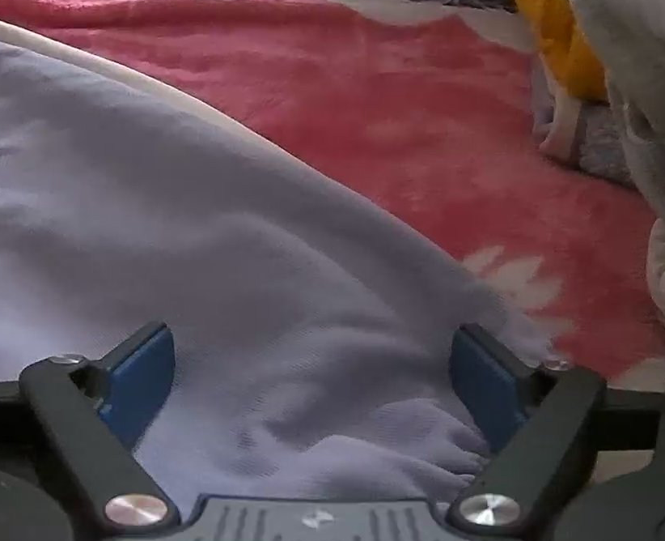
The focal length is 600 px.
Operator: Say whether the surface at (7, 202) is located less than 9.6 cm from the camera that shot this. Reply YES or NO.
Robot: NO
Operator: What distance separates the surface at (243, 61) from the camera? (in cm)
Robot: 28.3 cm
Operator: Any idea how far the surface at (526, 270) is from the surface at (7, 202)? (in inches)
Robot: 6.6 in
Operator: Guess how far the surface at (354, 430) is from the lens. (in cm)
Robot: 12.7 cm
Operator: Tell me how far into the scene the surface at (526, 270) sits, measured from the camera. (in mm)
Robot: 181 mm
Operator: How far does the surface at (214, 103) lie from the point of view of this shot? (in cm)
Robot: 25.4 cm
